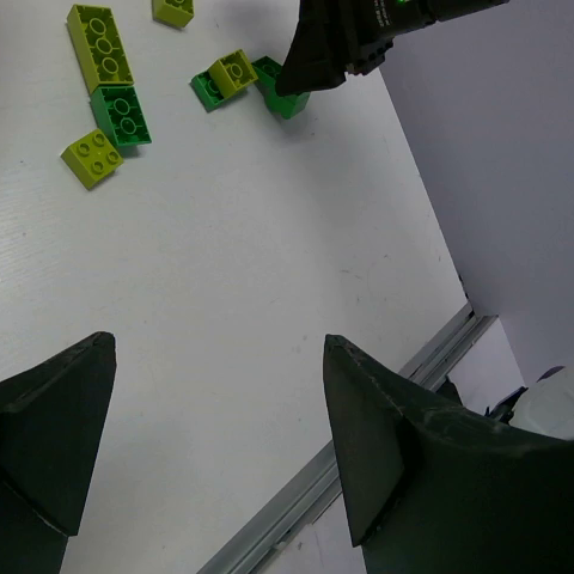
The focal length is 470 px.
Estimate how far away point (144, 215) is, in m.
0.391
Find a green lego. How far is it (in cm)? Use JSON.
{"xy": [92, 29], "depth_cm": 36.5}
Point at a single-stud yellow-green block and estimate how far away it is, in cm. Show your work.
Position in the image: (92, 158)
Edges: (74, 171), (110, 144)
Apparent size = √((110 - 74)² + (171 - 144)²) = 45 px
Real size ≈ 3.5 cm
Distance from the camera = focal length · real size / apparent size = 470 · 3.5 / 45 = 36.6 cm
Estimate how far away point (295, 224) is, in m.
0.496
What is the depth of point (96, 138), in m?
0.356
